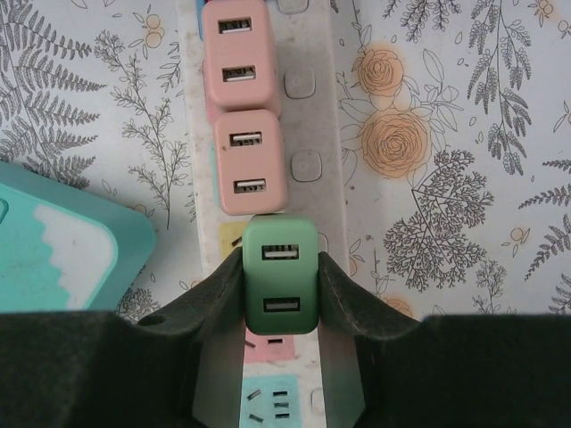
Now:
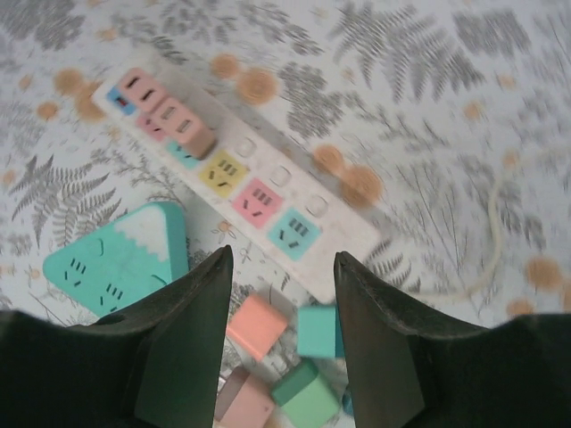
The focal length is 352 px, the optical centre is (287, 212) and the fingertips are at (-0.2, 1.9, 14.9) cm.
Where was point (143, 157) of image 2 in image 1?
[166, 104]
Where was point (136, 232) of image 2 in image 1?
[61, 243]
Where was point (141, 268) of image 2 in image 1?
[36, 292]
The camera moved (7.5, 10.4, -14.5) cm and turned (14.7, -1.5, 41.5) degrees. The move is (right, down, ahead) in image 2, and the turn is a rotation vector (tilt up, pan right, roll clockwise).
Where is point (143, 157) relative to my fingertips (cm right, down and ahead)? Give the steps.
Same point in image 1: (166, 104)
Lens distortion: small
With the camera's turn undone = (166, 104) rotated by (-14.7, 1.5, -41.5) degrees = (168, 291)
Disparity in y = 291 - 157 = 134 px
Pixels from centre = 291 - 212 = 79 px
Depth = (focal length * move down - pixels from centre * move ahead) / disparity = (352 * 10.4 - 79 * (-14.5)) / 134 = (3660.8 - (-1145.5)) / 134 = 4806.3 / 134 = 35.9 cm
Right of the camera = (x - centre x) * depth / focal length = (143 - 287) * 35.9 / 352 = -14.7 cm
Down from the camera = (y - centre y) * depth / focal length = (157 - 212) * 35.9 / 352 = -5.6 cm
Offset = (right, down, depth) - fingertips = (-14.7, -5.6, 35.9) - (-0.2, 1.9, 14.9) = (-14.5, -7.5, 21.0) cm
Between the fingers? no
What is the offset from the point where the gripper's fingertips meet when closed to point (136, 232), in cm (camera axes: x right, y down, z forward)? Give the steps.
Same point in image 1: (61, 243)
Lens distortion: small
With the camera's turn undone = (61, 243) rotated by (-14.7, 1.5, -41.5) degrees = (166, 488)
Disparity in y = 488 - 232 = 256 px
Pixels from centre = 488 - 212 = 276 px
Depth = (focal length * move down - pixels from centre * move ahead) / disparity = (352 * 10.4 - 276 * (-14.5)) / 256 = (3660.8 - (-4002)) / 256 = 7662.8 / 256 = 29.9 cm
Right of the camera = (x - centre x) * depth / focal length = (136 - 287) * 29.9 / 352 = -12.8 cm
Down from the camera = (y - centre y) * depth / focal length = (232 - 212) * 29.9 / 352 = 1.7 cm
Offset = (right, down, depth) - fingertips = (-12.8, 1.7, 29.9) - (-0.2, 1.9, 14.9) = (-12.6, -0.2, 15.0) cm
Between the fingers? no
